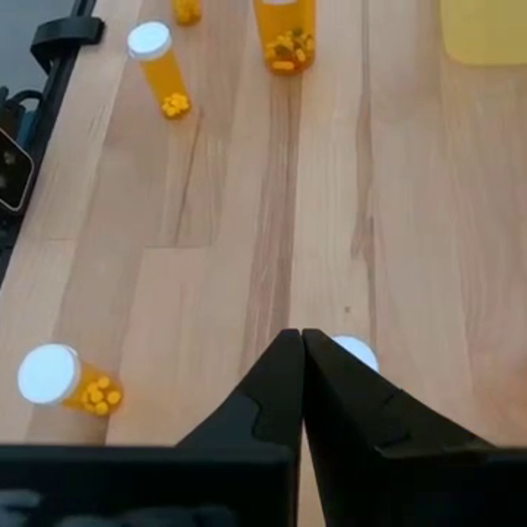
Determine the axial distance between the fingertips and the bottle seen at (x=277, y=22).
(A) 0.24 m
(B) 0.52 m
(A)
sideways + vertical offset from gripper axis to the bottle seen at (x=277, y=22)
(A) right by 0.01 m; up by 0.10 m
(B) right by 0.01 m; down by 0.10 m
(A)
